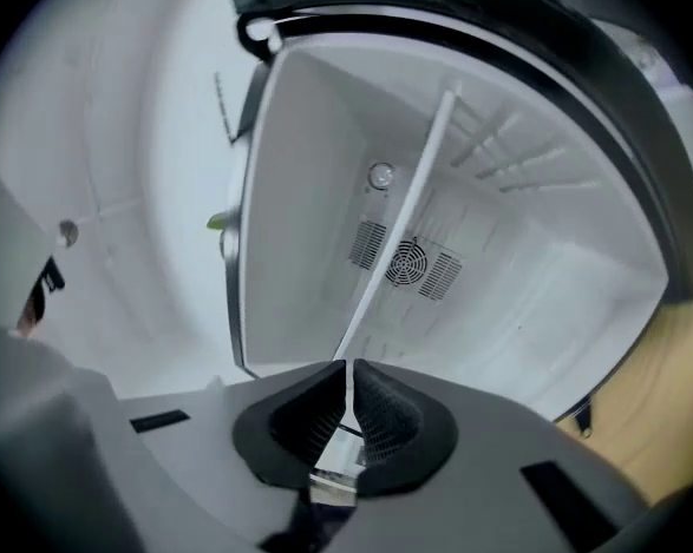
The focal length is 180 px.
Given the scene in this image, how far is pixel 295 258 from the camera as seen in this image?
0.23 m

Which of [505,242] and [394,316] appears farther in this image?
[394,316]

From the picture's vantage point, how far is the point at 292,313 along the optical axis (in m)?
0.28

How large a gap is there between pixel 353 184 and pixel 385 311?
0.831 ft

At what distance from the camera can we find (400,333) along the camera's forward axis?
373mm

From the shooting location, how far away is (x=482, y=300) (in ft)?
0.94

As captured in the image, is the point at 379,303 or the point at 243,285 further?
the point at 379,303

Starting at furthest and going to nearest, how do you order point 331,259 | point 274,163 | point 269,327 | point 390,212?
point 331,259, point 390,212, point 269,327, point 274,163

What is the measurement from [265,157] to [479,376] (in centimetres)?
51.9

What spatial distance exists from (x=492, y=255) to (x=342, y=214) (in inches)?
10.68

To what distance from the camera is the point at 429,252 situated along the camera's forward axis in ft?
0.95

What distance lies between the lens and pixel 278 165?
0.13 m

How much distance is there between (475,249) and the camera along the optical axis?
10.31 inches

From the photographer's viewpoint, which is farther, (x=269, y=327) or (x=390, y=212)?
(x=390, y=212)

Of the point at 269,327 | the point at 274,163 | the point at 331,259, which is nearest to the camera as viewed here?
the point at 274,163

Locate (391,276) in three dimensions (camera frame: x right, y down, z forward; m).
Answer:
(0.084, 0.000, 0.329)

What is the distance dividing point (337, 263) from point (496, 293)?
0.31 m

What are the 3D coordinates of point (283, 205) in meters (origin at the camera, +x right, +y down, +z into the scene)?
(-0.061, -0.069, 0.163)

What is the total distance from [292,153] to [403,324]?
353 mm

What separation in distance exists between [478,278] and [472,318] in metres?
0.09

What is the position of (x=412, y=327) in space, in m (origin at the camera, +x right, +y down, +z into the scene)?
(0.140, 0.108, 0.357)

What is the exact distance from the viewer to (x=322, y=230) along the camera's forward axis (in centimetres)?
26.3

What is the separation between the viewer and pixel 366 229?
30.9cm
